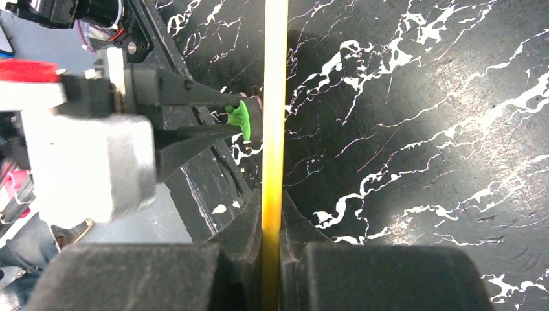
Q1. Is the surface at (357, 27) nearer to the camera than the surface at (131, 232), or the other way round?
A1. surface at (357, 27)

Q2. Looking at this photo, what's the depth of the surface at (134, 181) (cm)? Leave out the unit.
A2. 11.6

Q3. Tell me which of the surface at (232, 83) and the surface at (64, 245) sits nearer to the lens.
A3. surface at (232, 83)

Q4. Could you work out the distance between the surface at (232, 83) and the surface at (114, 140) (cm)? Leave out the unit.
A4. 29.4

Q5. Give the 3D distance separating the surface at (64, 245) and the surface at (80, 90). Give it in cm. Leave out the unit.
A5. 74.4

Q6. Compute the depth of the surface at (114, 140) in camera coordinates. Give it in cm. Leave out the unit.
A6. 10.5

Q7. How much distance separates the camera from the surface at (80, 90) (cm)? Leave out the unit.
A7. 10.6

